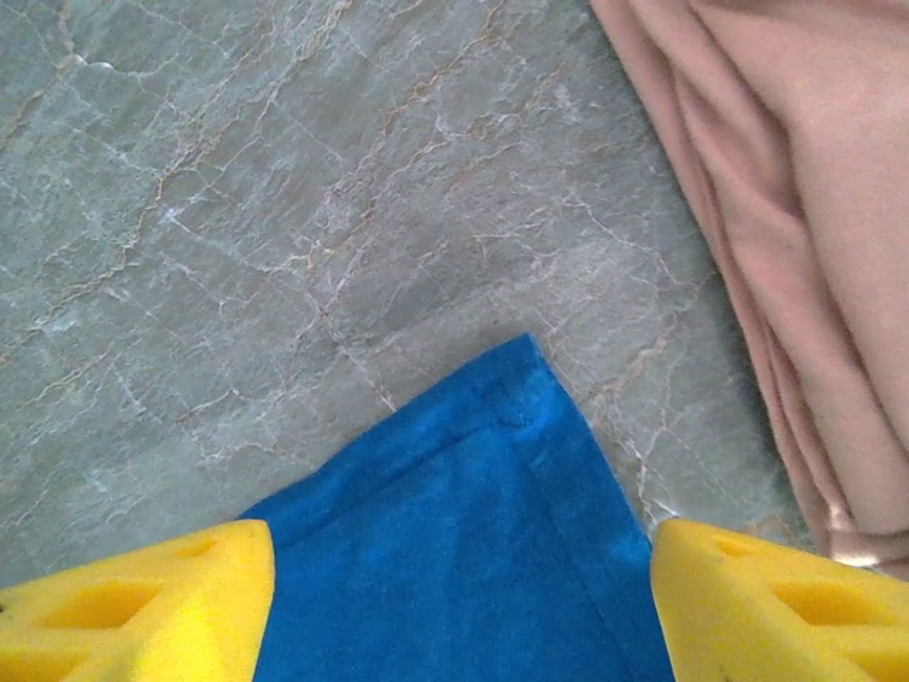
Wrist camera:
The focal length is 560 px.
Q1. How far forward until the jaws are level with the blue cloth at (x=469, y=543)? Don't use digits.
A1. three centimetres

